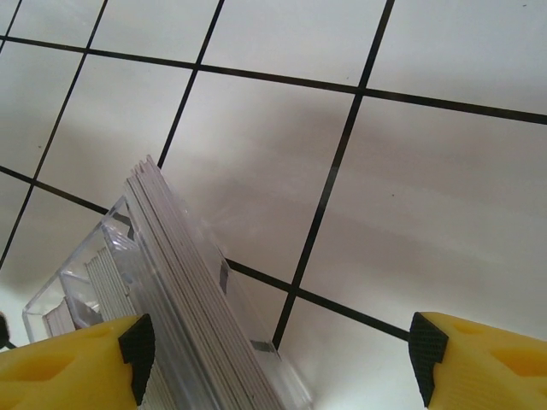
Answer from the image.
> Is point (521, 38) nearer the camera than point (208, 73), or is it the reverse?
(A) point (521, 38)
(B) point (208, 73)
(A)
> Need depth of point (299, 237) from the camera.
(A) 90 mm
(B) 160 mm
(B)
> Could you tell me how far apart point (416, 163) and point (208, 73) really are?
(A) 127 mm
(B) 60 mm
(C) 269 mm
(A)
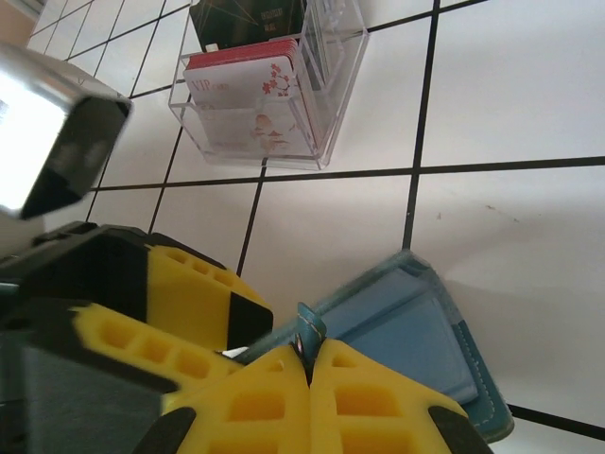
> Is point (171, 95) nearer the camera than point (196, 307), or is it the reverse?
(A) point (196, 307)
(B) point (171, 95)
(A)
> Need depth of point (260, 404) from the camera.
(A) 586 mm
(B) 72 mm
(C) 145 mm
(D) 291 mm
(B)
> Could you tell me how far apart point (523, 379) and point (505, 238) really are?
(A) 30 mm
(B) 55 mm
(B)
